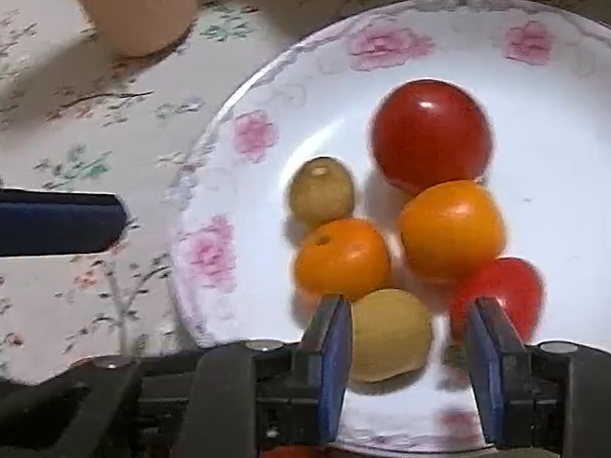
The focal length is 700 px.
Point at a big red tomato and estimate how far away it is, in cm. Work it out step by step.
Location: (431, 132)
Edge pixels: (370, 150), (486, 119)
Size in the image = sqrt((486 - 370)**2 + (150 - 119)**2) = 120 px
True size ~ 4.0 cm
Depth = focal length * true size / size in the image = 700 * 4.0 / 120 = 23.3 cm
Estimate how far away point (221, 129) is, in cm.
25.6
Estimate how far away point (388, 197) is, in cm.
25.5
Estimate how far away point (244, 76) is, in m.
0.322
